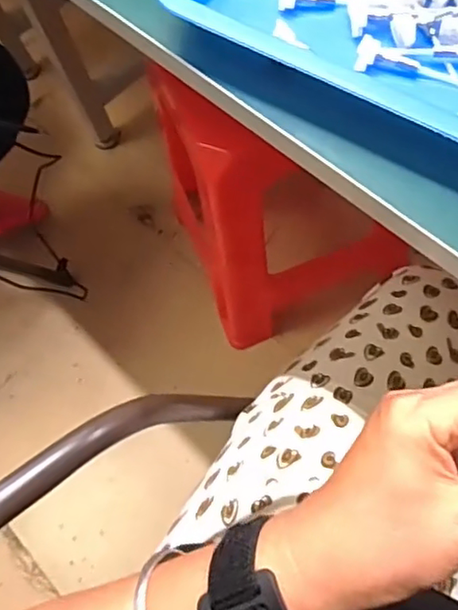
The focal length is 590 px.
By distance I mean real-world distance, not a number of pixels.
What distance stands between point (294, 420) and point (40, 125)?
1179mm

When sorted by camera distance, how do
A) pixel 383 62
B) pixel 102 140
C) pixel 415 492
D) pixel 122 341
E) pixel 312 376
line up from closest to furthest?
pixel 415 492
pixel 383 62
pixel 312 376
pixel 122 341
pixel 102 140

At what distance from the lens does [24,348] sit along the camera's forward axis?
1.161m

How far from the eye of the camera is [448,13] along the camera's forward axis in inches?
12.66

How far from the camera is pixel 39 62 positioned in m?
1.419

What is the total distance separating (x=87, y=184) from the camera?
4.323 ft

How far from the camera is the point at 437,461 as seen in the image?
0.777 feet

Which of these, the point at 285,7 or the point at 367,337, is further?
the point at 367,337

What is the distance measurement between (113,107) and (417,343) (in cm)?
94.2

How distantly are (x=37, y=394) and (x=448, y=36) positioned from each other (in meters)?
0.976

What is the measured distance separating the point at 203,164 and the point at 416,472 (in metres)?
0.535

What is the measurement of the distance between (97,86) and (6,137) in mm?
303

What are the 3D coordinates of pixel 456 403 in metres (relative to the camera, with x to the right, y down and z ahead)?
(0.093, 0.040, 0.237)

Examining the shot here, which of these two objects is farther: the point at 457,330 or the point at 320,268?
the point at 320,268

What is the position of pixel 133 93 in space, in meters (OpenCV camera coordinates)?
(-0.200, -0.449, 1.229)

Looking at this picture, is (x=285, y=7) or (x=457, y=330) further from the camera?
(x=457, y=330)

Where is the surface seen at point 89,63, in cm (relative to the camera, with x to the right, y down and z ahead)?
(-26.6, -46.6, 112.3)

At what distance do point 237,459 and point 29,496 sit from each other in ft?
0.538

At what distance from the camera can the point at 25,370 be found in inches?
45.13

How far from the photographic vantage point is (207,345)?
45.37 inches

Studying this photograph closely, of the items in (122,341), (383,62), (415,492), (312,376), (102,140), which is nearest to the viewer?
(415,492)

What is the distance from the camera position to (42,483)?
1.323ft

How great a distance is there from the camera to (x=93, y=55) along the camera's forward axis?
3.661 ft
